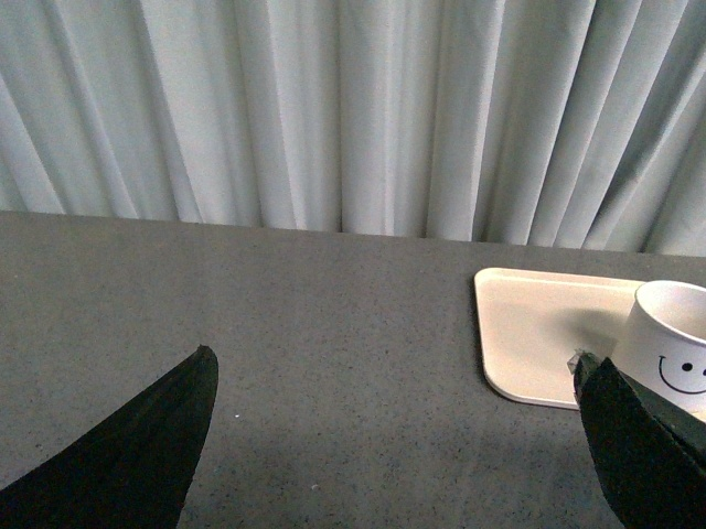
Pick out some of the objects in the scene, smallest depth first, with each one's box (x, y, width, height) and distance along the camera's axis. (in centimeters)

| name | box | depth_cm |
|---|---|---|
| white mug | [610, 280, 96, 132] | 36.6 |
| beige tray | [474, 268, 168, 141] | 50.2 |
| white curtain | [0, 0, 706, 256] | 54.4 |

